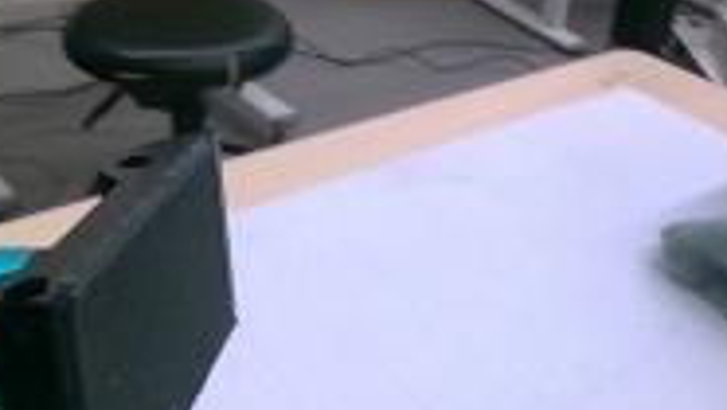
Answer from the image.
Question: Say the depth of the spot at 709,329. Measure in mm.
Answer: 397

Question: Is the distance from the camera to the spot at 521,48 greater than the distance to the spot at 545,279? True or false?
Answer: true

Question: Judging by depth only, is the spot at 564,87 nearer to the viewer than the spot at 627,17? True or false?
Answer: true

Question: Depth of the spot at 170,17 minus depth of the spot at 689,150? Measure in mm.
Answer: 679

Question: I'm wondering how far the spot at 627,17 is from the spot at 521,48. Measure in mm.
Answer: 909

